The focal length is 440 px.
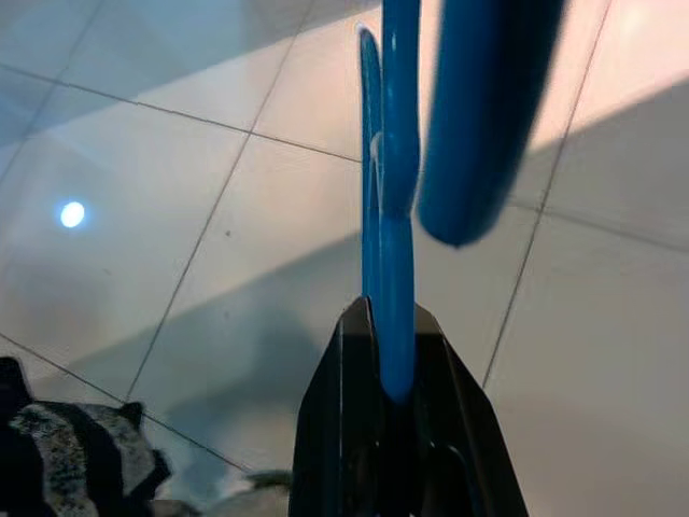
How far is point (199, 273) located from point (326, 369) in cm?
82.3

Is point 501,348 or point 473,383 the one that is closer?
point 473,383

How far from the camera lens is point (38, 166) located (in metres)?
1.022

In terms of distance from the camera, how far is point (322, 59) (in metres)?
0.901

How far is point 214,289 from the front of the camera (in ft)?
2.731

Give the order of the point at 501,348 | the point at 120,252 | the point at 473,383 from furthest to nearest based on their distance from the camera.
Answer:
the point at 120,252
the point at 501,348
the point at 473,383

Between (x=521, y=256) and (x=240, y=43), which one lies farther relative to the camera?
(x=240, y=43)

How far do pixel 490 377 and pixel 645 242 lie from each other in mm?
302

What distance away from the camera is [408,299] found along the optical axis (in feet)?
0.239

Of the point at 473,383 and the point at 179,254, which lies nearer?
the point at 473,383

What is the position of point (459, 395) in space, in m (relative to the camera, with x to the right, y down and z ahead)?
(0.018, 0.023, 0.070)

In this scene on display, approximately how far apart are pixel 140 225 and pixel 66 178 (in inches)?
10.12

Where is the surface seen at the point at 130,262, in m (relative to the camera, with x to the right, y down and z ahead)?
(-0.447, 0.020, 0.885)

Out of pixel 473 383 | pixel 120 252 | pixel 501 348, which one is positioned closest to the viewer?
pixel 473 383

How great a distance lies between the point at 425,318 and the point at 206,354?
2.623 ft

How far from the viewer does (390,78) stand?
0.220 ft

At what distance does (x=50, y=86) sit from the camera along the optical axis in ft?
3.585

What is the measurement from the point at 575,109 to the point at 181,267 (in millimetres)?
760

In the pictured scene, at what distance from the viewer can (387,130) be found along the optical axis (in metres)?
0.066

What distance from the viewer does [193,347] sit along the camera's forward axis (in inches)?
32.20

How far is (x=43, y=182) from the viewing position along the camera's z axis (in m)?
1.004

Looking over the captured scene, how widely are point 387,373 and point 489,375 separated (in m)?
0.610

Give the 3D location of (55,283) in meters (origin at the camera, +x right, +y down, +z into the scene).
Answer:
(-0.624, 0.067, 0.917)
